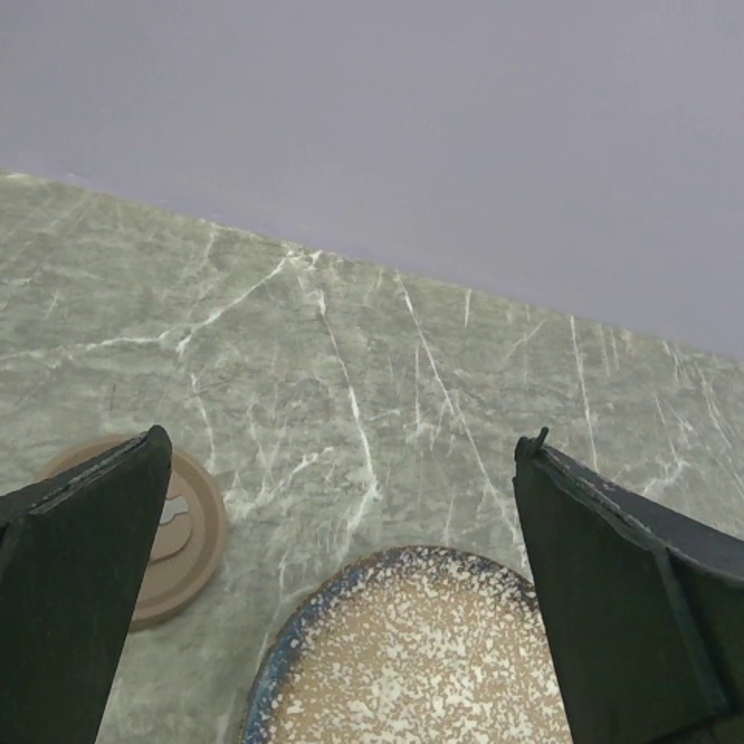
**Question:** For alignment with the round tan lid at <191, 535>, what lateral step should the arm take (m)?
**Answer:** Probably 0.100 m left.

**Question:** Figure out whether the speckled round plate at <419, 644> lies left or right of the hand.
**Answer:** From what I can see, right.

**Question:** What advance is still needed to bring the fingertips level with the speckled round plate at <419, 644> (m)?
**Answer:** That'd be 0.034 m.

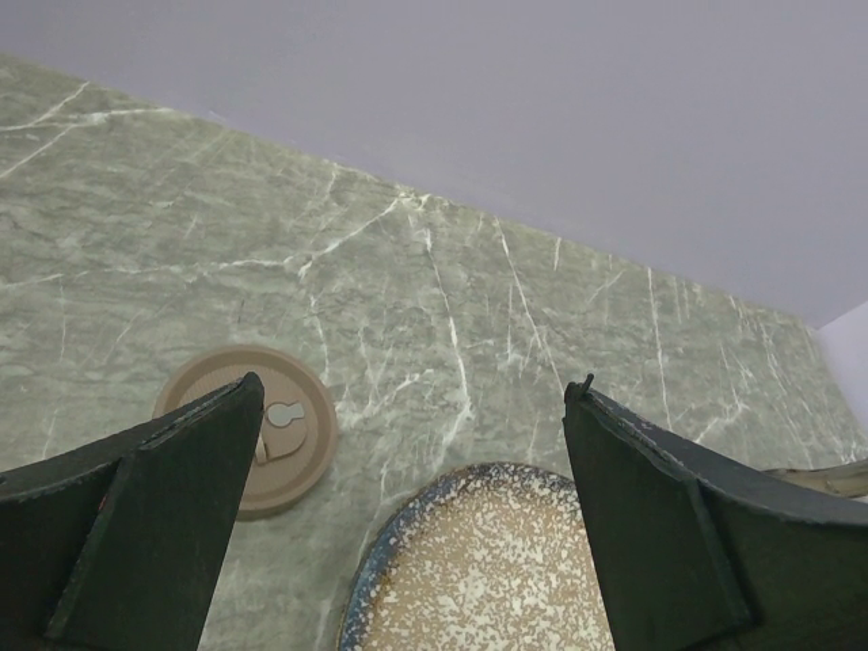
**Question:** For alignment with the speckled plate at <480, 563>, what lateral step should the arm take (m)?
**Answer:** Probably 0.039 m right.

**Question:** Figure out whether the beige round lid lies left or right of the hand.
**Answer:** From what I can see, left.

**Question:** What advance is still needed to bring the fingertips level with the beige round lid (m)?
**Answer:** That'd be 0.081 m.

